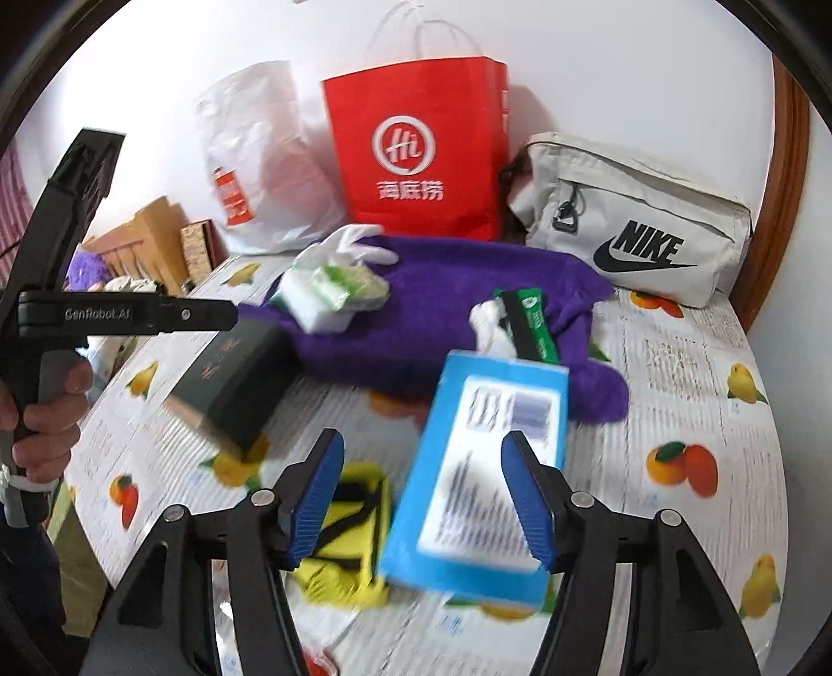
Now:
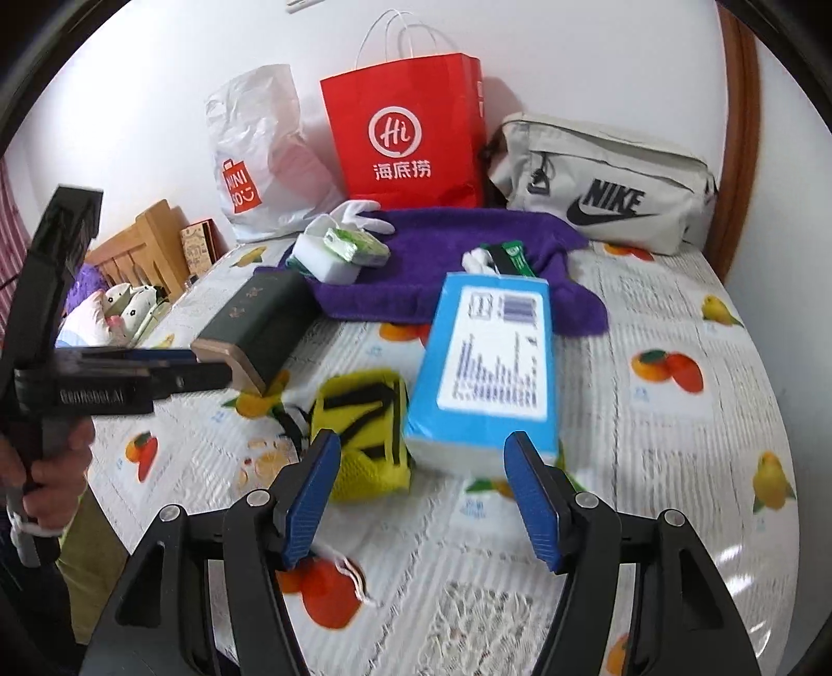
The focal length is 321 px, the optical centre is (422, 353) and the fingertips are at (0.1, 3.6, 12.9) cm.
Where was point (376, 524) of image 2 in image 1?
[351, 625]
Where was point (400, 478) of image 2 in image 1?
[375, 599]
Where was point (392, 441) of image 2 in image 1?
[371, 553]
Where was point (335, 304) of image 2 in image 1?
[321, 361]
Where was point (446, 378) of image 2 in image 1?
[434, 509]
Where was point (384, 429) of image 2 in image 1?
[362, 539]
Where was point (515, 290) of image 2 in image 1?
[528, 385]
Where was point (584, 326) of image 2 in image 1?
[601, 413]
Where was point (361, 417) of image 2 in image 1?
[339, 521]
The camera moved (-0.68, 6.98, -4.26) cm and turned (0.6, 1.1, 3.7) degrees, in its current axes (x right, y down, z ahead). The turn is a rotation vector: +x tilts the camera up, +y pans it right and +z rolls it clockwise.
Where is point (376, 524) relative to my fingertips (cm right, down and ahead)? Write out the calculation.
Match in image 1: (351, 625)
Lens distortion: too large to triangulate
Depth by eye ≈ 19.1 cm
Right of the camera ≈ -3.1 cm
Down from the camera ≈ 11.4 cm
Offset = (right, down, depth) - fingertips = (-3.1, 11.4, 19.1) - (0.1, 3.6, 12.9) = (-3.2, 7.8, 6.2) cm
Would the fingertips close on that exact spot? no
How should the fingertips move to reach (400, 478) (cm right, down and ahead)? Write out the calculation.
Match in image 1: (375, 599)
Lens distortion: too large to triangulate
Depth by eye ≈ 18.5 cm
Right of the camera ≈ -1.4 cm
Down from the camera ≈ 7.6 cm
Offset = (right, down, depth) - fingertips = (-1.4, 7.6, 18.5) - (0.1, 3.6, 12.9) = (-1.5, 4.0, 5.6) cm
Would the fingertips close on that exact spot? no
